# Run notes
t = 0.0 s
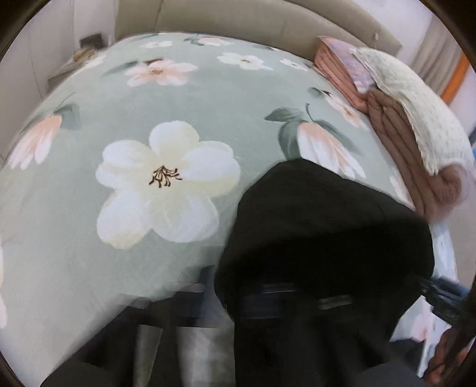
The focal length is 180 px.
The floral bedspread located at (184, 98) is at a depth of 0.31 m.
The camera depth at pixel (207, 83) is 0.36 m.
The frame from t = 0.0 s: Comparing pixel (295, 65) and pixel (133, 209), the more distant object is pixel (295, 65).
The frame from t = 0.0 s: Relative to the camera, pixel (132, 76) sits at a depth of 0.32 m.
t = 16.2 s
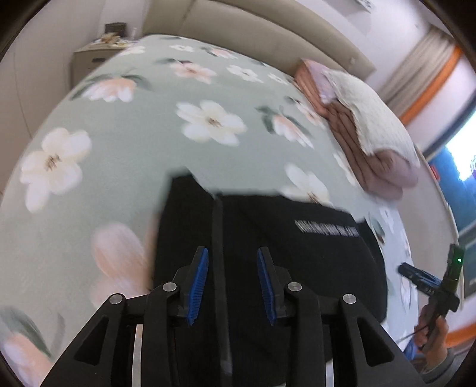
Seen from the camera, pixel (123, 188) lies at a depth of 0.27 m.
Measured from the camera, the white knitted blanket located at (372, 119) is 0.64 m away.
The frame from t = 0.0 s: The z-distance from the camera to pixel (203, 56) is 0.46 m.
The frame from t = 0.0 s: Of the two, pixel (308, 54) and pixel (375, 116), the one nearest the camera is pixel (375, 116).
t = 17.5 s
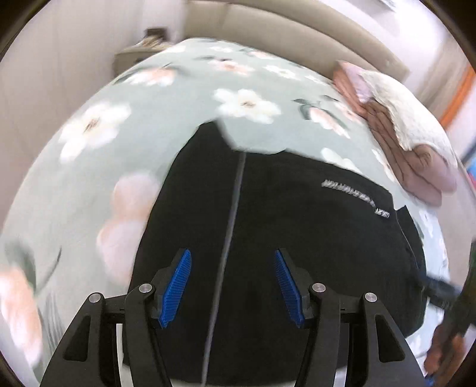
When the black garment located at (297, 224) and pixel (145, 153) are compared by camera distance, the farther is pixel (145, 153).
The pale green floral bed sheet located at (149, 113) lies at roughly 0.35 m from the camera.
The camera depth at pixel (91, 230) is 0.20 m.
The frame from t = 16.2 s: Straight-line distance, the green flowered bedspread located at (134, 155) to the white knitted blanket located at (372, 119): 0.98 m.
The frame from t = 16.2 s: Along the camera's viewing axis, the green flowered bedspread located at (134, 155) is 0.31 m out.
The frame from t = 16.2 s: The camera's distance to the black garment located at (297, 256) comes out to 0.24 m.
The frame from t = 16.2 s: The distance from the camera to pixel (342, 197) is 0.55 m.
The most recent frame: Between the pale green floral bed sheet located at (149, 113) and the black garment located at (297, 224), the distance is 0.38 m.
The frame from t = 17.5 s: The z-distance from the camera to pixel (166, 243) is 0.18 m.
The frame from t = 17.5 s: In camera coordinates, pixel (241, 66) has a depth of 0.67 m.
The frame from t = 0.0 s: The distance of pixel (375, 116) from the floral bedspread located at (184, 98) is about 0.72 m.
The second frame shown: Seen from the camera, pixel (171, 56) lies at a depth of 0.62 m.
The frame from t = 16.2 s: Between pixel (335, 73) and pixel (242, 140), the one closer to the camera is pixel (242, 140).
